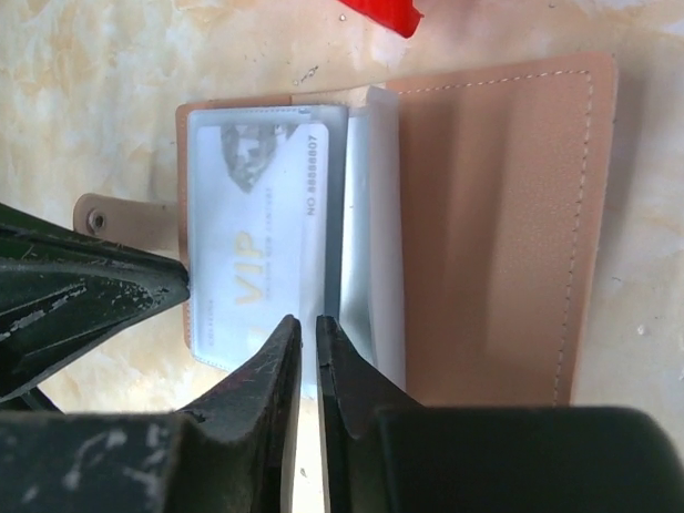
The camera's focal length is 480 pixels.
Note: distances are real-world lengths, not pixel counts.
- Work out how far point (237,233) is from point (632,165).
- 4.6in.
- Hey, which is nearer the camera, point (632,165) or point (415,192)?
- Point (632,165).
- Say the depth of point (237,233).
- 6.5in.
- What's the 3D distance point (475,317) to point (578,192)?
- 1.6in.
